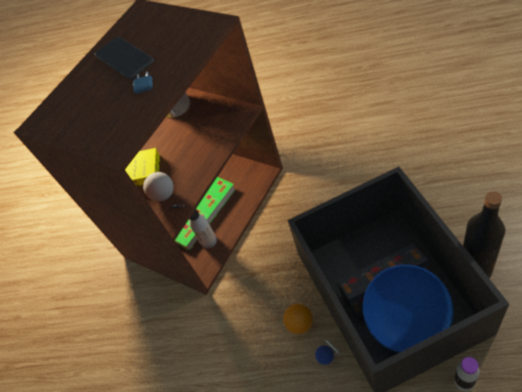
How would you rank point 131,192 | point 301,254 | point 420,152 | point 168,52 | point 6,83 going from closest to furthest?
point 131,192 < point 168,52 < point 301,254 < point 420,152 < point 6,83

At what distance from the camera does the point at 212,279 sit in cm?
137.6

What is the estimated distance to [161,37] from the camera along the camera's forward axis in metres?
1.140

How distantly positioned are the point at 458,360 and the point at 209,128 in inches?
31.14

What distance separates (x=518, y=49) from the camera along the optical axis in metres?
1.624

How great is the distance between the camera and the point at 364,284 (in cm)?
120.2

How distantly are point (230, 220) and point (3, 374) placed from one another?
0.711m

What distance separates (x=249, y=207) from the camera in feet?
4.864

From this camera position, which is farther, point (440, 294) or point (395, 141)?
point (395, 141)

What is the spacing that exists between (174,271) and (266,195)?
35.1 centimetres

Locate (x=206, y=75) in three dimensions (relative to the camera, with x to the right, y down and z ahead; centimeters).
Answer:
(-13.8, -30.7, 134.0)

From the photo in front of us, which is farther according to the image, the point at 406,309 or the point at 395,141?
the point at 395,141

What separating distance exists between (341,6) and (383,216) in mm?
924

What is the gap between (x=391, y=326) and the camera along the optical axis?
117.8cm

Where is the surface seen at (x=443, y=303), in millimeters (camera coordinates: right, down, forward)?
(399, 235, 1151)

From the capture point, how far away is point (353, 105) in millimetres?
1635

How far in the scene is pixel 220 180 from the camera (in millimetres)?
1525
